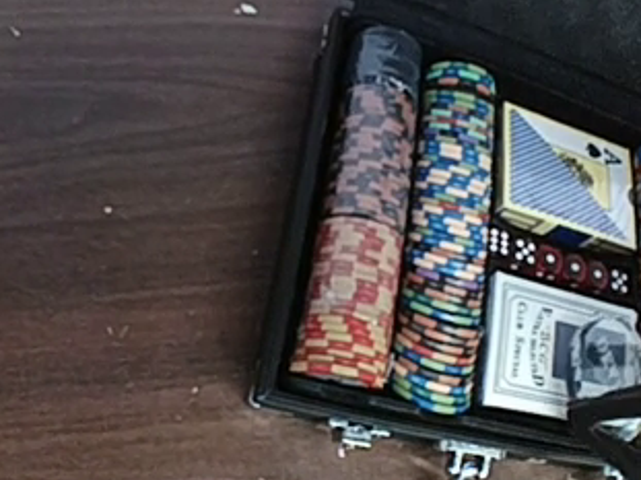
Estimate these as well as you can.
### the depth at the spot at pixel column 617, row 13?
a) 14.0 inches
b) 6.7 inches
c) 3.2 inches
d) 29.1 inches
a

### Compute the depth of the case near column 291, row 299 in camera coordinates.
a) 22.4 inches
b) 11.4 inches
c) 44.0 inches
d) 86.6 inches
b

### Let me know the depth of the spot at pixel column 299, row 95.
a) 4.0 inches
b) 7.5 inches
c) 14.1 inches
c

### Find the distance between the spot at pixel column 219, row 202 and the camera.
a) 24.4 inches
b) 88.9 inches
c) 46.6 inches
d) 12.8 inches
d

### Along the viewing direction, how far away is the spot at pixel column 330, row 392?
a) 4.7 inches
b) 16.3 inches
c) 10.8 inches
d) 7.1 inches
c

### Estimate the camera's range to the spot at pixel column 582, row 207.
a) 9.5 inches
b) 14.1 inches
b

